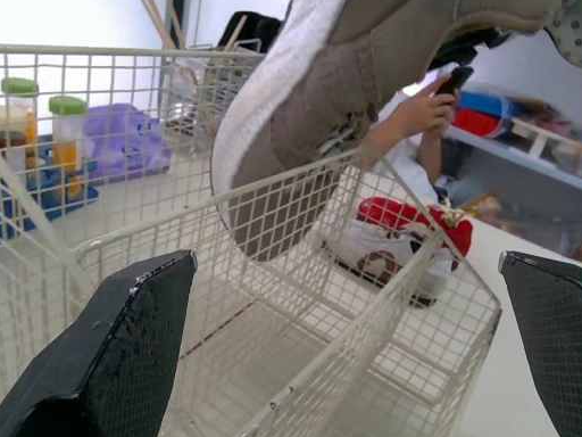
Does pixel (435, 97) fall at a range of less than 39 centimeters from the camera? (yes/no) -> No.
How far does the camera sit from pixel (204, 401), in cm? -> Roughly 32.4 centimeters from the viewpoint.
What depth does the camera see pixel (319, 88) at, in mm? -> That's 233 millimeters.
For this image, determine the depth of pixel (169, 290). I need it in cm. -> Its depth is about 8.6 centimeters.
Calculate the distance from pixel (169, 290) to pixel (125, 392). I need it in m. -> Around 0.023 meters.
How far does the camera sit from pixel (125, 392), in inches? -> I'd say 2.6 inches.
